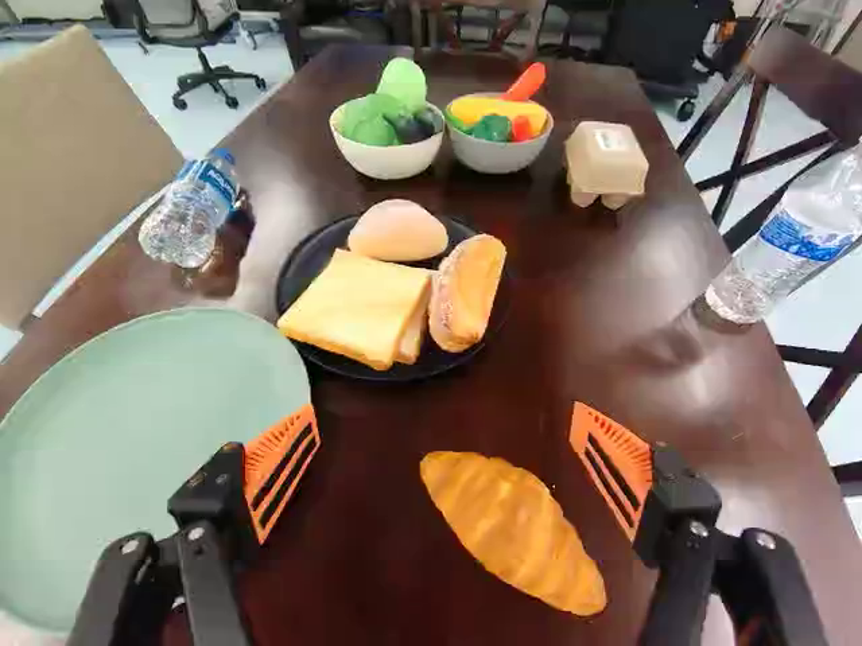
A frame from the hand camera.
the small egg carton - width:
10.9 centimeters
3D distance between the dark table and the small egg carton:
23.5 centimeters
closest between the croissant and the dark table:
the croissant
straight-line distance the croissant to the grey bowl near x=494, y=154:
46.0 centimeters
